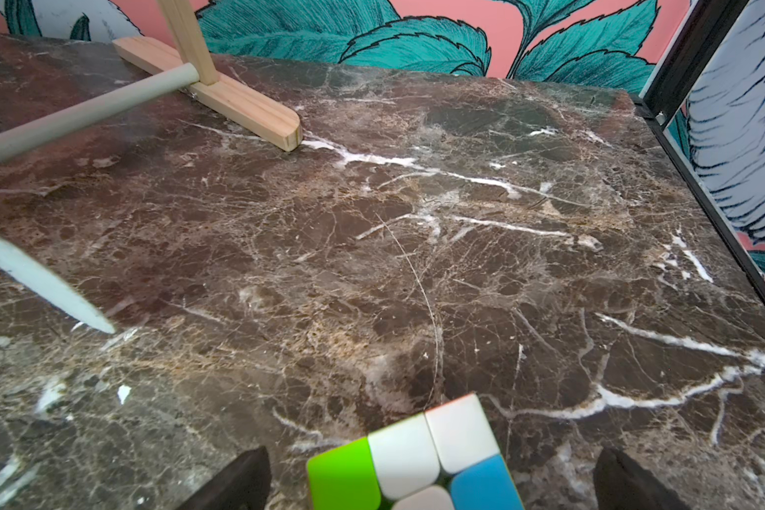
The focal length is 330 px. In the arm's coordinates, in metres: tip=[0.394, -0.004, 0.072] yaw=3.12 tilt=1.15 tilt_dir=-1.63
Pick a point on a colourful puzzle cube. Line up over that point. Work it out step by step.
Colourful puzzle cube: pixel (422, 488)
Spot straight below the gripper: (430, 467)
Error right in the image: about -0.002 m
Error up in the image: about -0.005 m
Image right, in the arm's axes = (cos(yaw), sin(yaw)) = (cos(3.12), sin(3.12)) = (-1.000, 0.022)
Image up, in the arm's axes = (-sin(yaw), cos(yaw)) = (-0.022, -1.000)
Move = error right * image right + error up * image up = -0.002 * (-1.000, 0.022) + (-0.005) * (-0.022, -1.000) = (0.002, 0.005) m
New position = tip + move = (0.394, -0.004) + (0.002, 0.005) = (0.396, 0.001) m
Distance to move = sqrt(0.002^2 + 0.005^2) = 0.005 m
Lined up before the move (within 0.02 m)? 0.005 < 0.02, so yes
